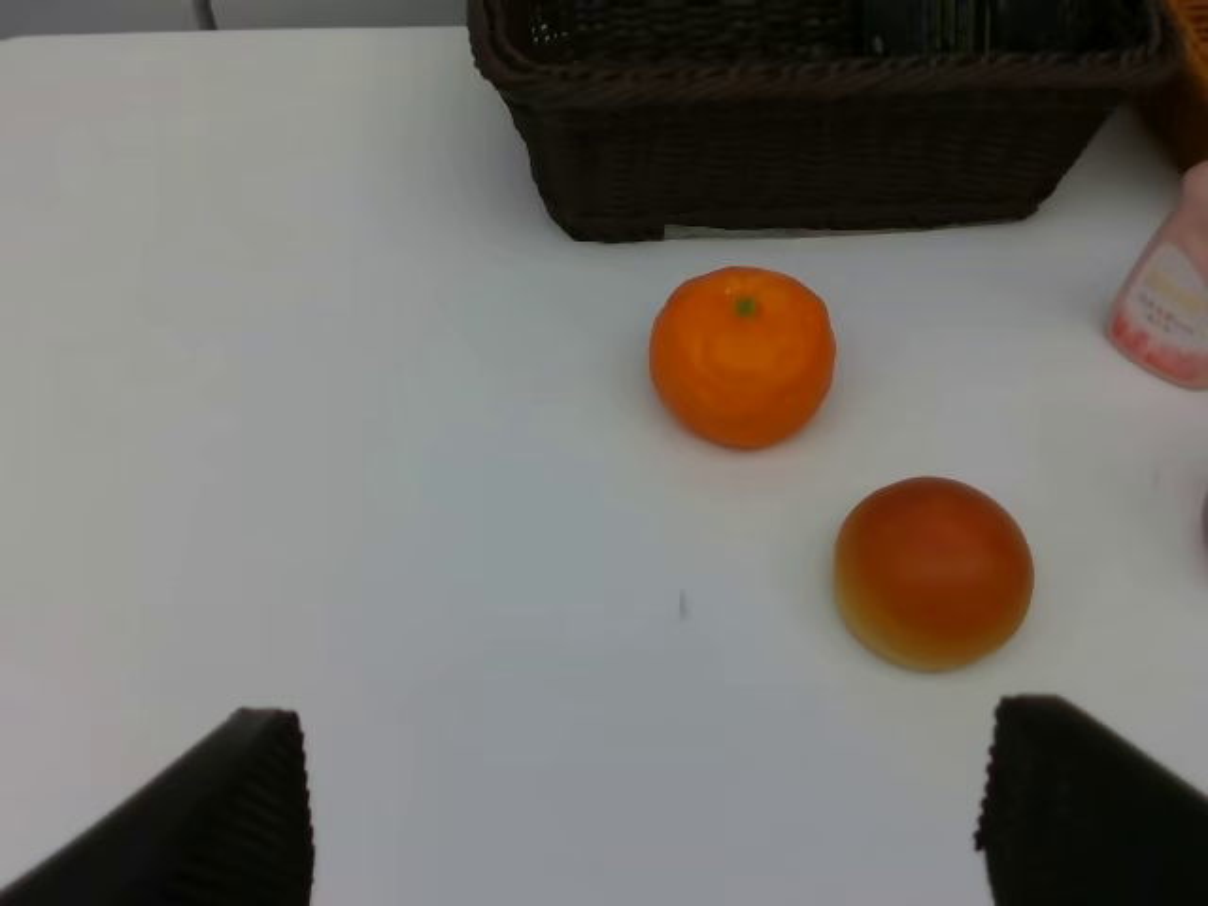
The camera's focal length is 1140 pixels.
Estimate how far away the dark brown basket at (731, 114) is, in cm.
44.7
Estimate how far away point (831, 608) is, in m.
0.395
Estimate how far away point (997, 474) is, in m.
0.431
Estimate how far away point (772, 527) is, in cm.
41.5
